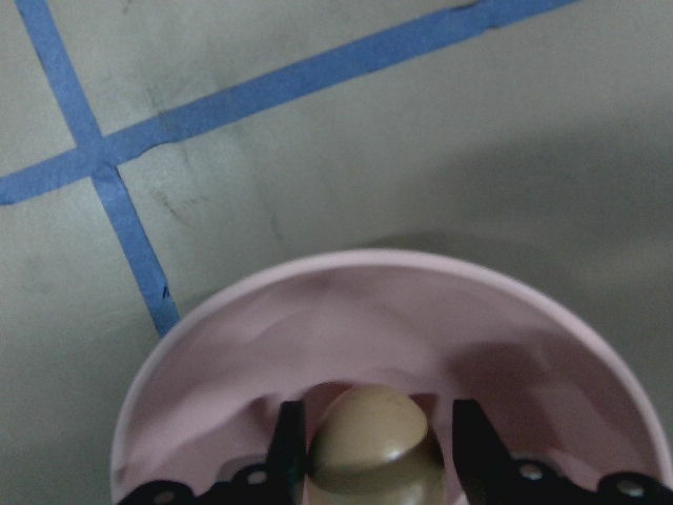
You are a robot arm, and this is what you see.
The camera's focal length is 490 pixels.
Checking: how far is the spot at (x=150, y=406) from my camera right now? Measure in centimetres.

That's 12.4 centimetres.

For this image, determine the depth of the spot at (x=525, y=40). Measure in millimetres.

Close to 140 millimetres.

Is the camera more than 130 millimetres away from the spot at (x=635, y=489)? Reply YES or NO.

NO

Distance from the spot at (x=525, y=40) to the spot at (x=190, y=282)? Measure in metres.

Looks like 0.130 metres.

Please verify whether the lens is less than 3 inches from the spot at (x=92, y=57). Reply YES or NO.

NO

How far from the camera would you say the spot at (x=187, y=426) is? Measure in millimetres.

Approximately 141 millimetres.

